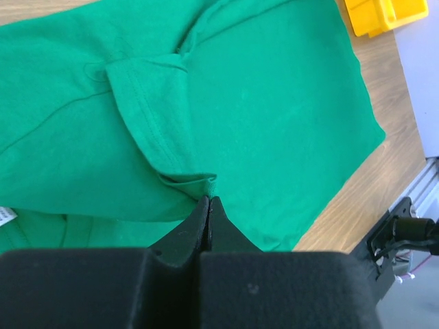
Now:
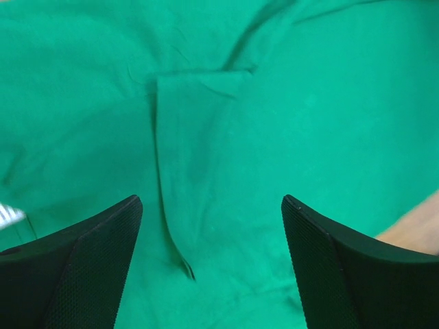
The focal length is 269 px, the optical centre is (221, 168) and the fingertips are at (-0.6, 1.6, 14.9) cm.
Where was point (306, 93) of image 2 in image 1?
[239, 89]
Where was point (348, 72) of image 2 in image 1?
[269, 69]
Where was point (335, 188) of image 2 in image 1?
[283, 164]
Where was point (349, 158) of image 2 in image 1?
[288, 138]
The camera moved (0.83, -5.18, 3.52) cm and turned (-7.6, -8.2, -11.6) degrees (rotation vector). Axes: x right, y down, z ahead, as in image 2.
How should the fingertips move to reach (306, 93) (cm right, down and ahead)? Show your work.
In image 1: (239, 89)
Lens distortion: small
Without the rotation = (239, 89) rotated by (7.6, 8.2, 11.6) degrees = (301, 56)
Shift in y = 56 - 93 = -37 px
Pixels from centre = 56 - 168 = -112 px
Depth = (focal length · move down - pixels from centre · move ahead) / shift = (269 · (-5.18) - (-112) · 3.52) / (-37) = (-1393.42 - (-394.24)) / (-37) = -999.18 / (-37) = 27.0 cm
Right of the camera = (x - centre x) · depth / focal length = (306 - 221) · 27.0 / 269 = 8.5 cm
Down from the camera = (y - centre y) · depth / focal length = (93 - 168) · 27.0 / 269 = -7.5 cm
Offset = (right, down, depth) - fingertips = (8.5, -7.5, 27.0) - (-0.6, 1.6, 14.9) = (9.1, -9.1, 12.1) cm
Is that point where the fingertips would close? no
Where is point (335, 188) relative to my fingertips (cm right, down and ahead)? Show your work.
In image 1: (283, 164)
Lens distortion: small
Without the rotation = (283, 164) rotated by (7.6, 8.2, 11.6) degrees = (329, 145)
Shift in y = 145 - 188 = -43 px
Pixels from centre = 145 - 168 = -23 px
Depth = (focal length · move down - pixels from centre · move ahead) / shift = (269 · (-5.18) - (-23) · 3.52) / (-43) = (-1393.42 - (-80.96)) / (-43) = -1312.46 / (-43) = 30.5 cm
Right of the camera = (x - centre x) · depth / focal length = (335 - 221) · 30.5 / 269 = 12.9 cm
Down from the camera = (y - centre y) · depth / focal length = (188 - 168) · 30.5 / 269 = 2.3 cm
Offset = (right, down, depth) - fingertips = (12.9, 2.3, 30.5) - (-0.6, 1.6, 14.9) = (13.5, 0.7, 15.6) cm
Is that point where the fingertips would close? no
